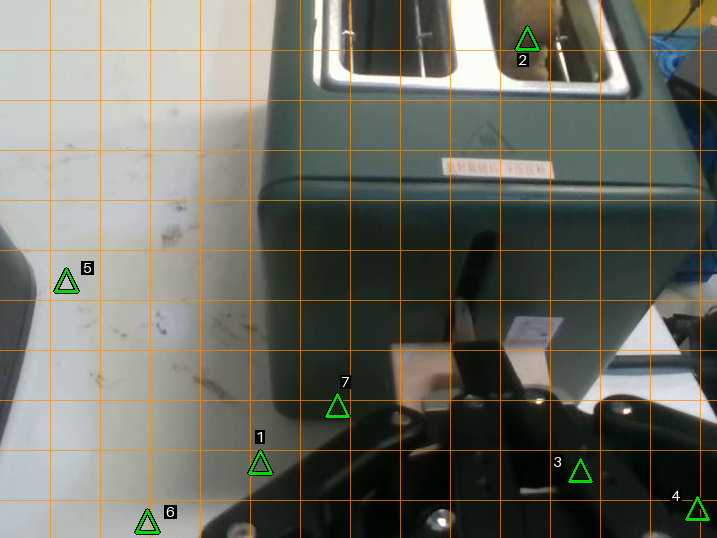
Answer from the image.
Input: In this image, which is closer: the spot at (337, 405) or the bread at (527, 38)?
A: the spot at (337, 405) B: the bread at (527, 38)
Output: B
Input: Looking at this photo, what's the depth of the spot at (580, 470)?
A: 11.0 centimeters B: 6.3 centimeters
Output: A
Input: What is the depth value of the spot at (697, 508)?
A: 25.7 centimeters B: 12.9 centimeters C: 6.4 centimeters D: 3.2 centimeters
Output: B
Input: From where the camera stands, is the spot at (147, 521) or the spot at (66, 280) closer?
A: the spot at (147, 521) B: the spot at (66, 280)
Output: A
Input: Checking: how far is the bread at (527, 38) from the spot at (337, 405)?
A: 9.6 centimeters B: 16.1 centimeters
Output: B
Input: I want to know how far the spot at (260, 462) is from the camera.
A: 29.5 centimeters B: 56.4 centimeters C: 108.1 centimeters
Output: A
